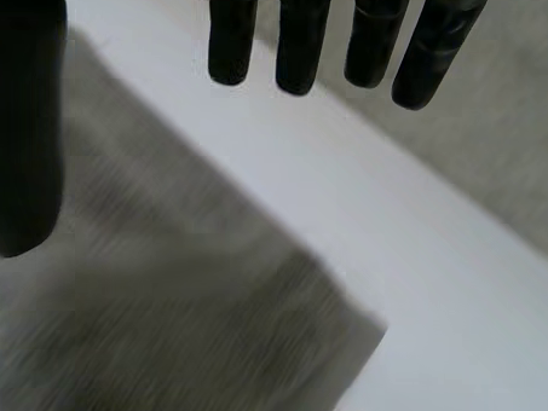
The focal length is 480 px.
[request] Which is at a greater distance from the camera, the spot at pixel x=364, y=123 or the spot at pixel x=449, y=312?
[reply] the spot at pixel x=364, y=123
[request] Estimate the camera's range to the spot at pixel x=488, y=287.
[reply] 48.8cm
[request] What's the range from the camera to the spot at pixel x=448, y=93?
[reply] 60.1cm
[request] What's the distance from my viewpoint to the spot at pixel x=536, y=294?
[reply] 51.7cm
